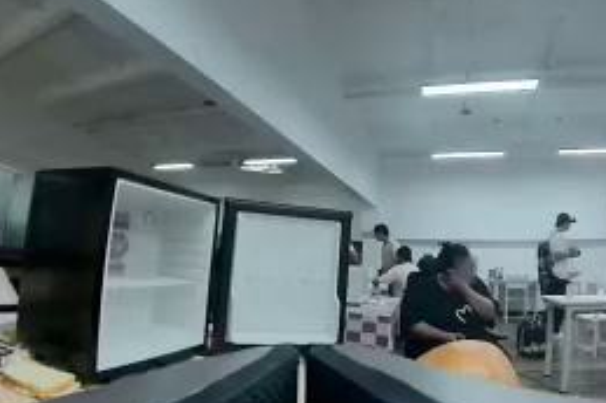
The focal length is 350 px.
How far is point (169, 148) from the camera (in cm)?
548.3
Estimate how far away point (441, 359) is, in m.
0.16
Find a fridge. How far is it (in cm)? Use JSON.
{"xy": [284, 258], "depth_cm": 108.6}
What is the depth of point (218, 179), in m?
5.92
